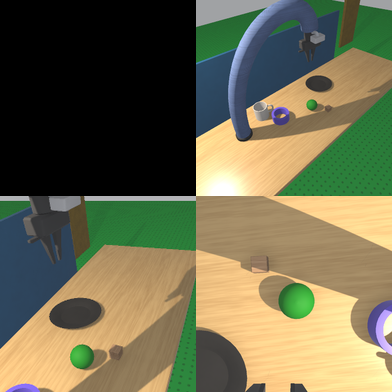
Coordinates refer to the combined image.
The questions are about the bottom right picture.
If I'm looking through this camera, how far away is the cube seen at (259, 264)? approx. 417 millimetres
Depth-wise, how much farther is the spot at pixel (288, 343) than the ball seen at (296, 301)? approx. 72 millimetres
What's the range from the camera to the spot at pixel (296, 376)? approx. 455 millimetres
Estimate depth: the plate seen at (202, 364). approx. 452 millimetres
